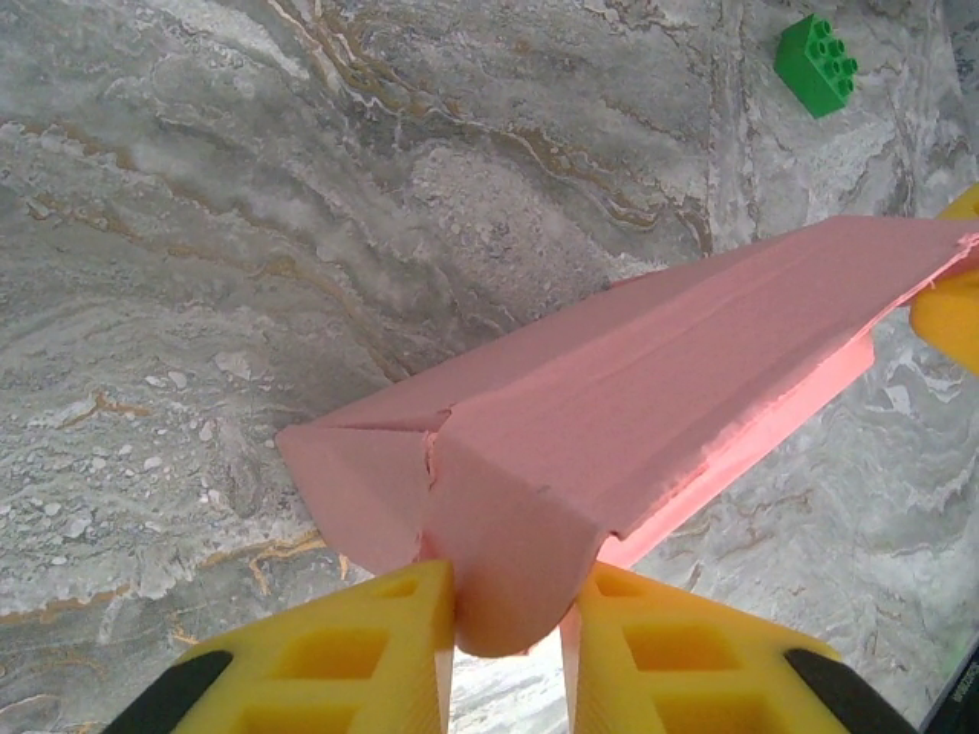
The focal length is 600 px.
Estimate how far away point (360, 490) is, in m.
0.141
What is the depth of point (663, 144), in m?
0.291
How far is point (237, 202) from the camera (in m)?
0.182
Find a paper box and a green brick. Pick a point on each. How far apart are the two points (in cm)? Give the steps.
Paper box: pixel (658, 383), depth ≈ 10.8 cm
Green brick: pixel (814, 64), depth ≈ 33.9 cm
Difference across the image ≈ 23.2 cm
Depth difference = 33.9 − 10.8 = 23.1 cm
Total distance = √(difference across the image² + depth difference²) = √(23.2² + 23.1²) = 32.7 cm
